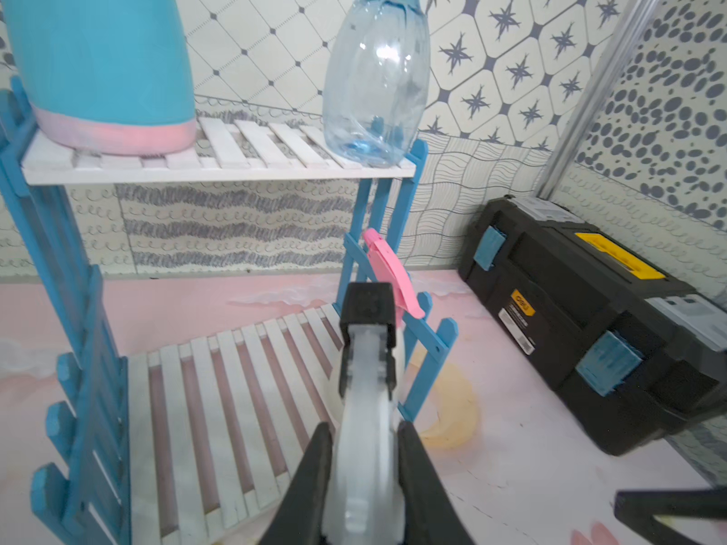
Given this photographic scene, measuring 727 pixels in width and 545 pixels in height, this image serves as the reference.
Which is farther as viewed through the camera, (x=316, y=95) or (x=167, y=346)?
(x=316, y=95)

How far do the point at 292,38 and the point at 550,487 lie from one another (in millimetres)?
619

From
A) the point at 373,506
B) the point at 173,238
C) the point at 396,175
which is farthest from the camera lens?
the point at 173,238

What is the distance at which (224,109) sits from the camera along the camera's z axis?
0.42m

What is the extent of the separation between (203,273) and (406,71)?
18.58 inches

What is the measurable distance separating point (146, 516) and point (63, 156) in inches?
10.66

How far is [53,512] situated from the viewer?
15.2 centimetres

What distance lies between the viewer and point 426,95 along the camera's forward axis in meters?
0.26

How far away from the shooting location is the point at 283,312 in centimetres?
49.8

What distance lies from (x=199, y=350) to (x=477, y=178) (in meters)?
0.57

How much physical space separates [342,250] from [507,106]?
397 millimetres

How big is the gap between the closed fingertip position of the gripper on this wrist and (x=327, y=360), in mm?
339

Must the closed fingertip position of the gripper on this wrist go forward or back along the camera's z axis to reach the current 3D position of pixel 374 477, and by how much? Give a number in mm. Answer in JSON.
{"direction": "back", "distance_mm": 31}

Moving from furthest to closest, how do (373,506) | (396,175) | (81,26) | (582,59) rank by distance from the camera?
(582,59), (396,175), (81,26), (373,506)

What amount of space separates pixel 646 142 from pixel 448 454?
1.945ft

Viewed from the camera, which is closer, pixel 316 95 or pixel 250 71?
pixel 250 71

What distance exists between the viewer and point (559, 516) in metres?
0.35

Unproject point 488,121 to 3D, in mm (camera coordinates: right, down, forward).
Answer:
(231, -262, 561)

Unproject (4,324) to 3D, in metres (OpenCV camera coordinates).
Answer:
(-0.448, 0.061, 0.383)

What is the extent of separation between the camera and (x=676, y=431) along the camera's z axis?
0.36 meters

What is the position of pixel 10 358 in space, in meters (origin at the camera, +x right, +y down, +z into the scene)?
(-0.406, 0.093, 0.354)

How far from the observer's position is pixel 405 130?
0.26m

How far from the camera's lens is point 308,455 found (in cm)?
8.0

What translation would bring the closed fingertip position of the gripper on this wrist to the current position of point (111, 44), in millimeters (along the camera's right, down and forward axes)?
(-128, -156, 56)

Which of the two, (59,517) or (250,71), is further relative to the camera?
(250,71)

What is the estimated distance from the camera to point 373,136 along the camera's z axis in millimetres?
255

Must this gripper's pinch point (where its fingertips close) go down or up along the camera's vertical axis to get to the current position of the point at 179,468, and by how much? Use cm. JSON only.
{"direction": "down", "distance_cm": 12.5}
